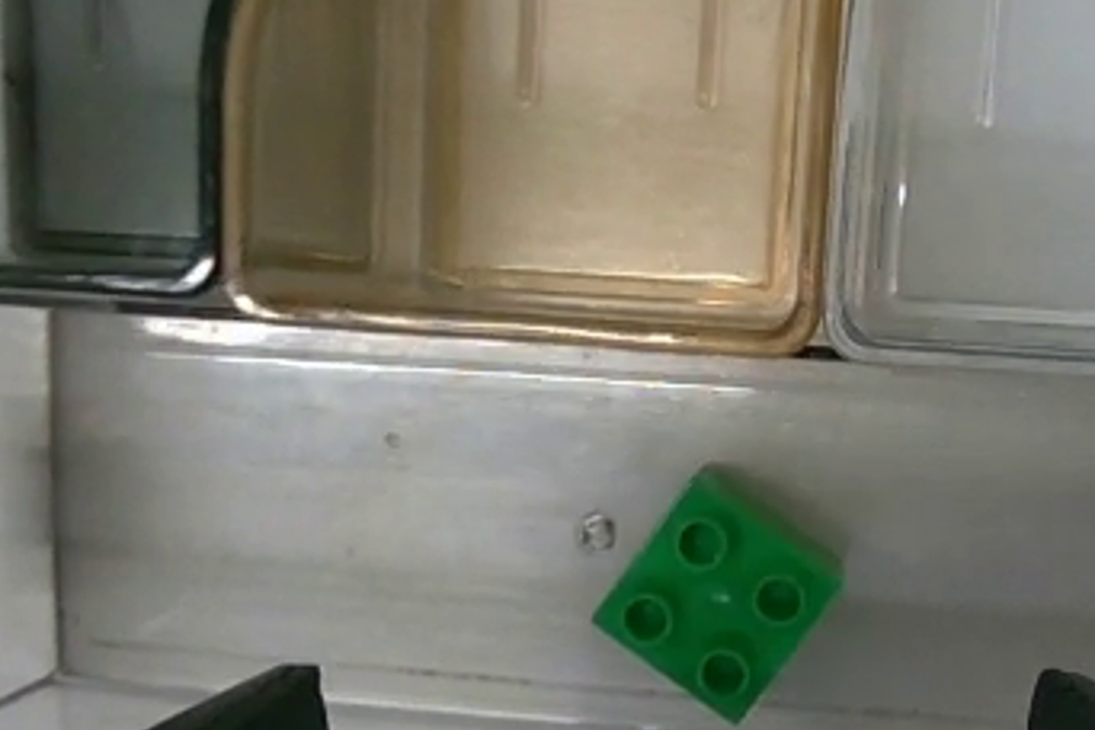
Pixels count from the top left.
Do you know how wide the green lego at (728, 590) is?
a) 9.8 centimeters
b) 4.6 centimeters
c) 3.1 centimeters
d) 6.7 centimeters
c

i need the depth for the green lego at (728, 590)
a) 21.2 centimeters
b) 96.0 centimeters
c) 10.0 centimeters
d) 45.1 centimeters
a

